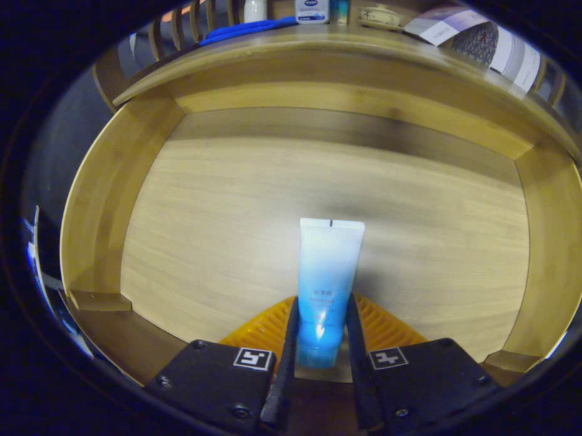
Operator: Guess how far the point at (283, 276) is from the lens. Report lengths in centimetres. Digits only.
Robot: 16.2
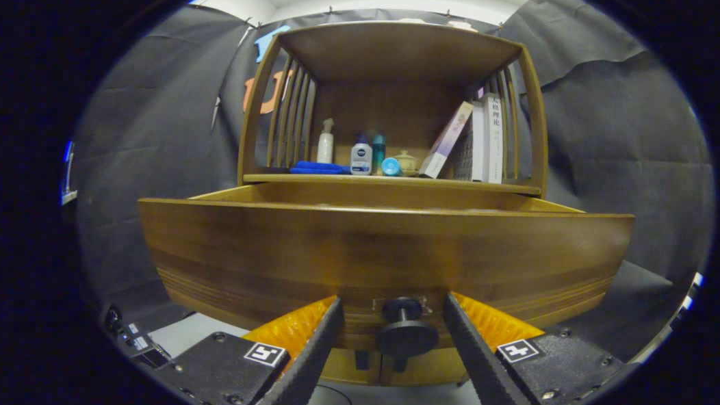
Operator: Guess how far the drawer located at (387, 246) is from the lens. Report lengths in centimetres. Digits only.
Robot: 12.9
